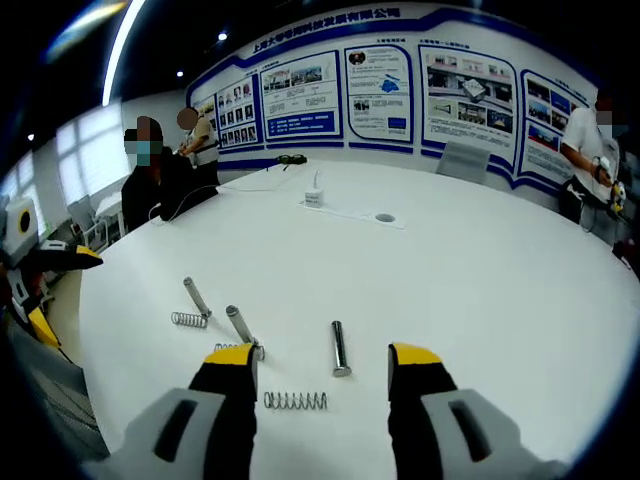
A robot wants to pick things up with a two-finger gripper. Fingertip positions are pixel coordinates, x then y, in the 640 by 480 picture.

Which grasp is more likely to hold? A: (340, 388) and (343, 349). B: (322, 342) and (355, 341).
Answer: B

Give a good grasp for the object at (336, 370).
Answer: [[323, 349], [356, 348]]

